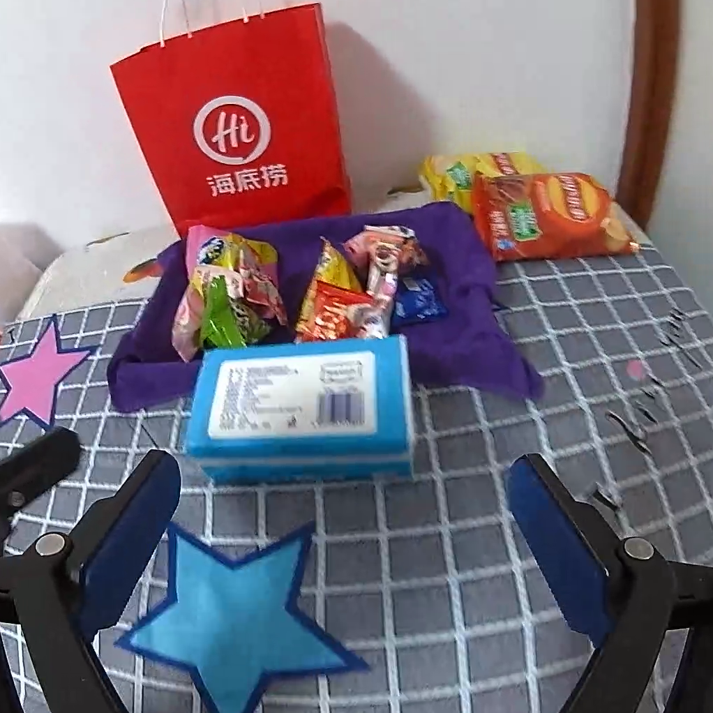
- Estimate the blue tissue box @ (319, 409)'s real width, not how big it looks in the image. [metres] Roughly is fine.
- 0.10 metres
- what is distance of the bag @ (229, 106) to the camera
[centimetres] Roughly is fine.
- 39 centimetres
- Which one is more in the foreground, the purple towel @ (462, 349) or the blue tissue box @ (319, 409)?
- the blue tissue box
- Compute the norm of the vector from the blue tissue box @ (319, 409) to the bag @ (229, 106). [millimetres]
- 327 millimetres
